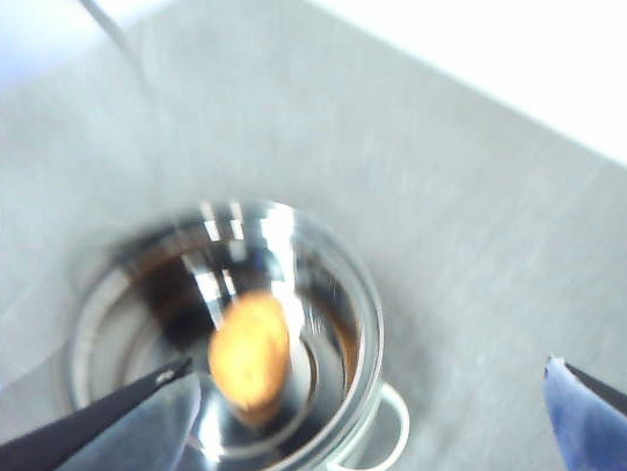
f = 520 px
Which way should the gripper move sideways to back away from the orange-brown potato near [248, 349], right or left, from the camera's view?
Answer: right
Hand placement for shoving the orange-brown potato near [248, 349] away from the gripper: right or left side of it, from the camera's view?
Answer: right
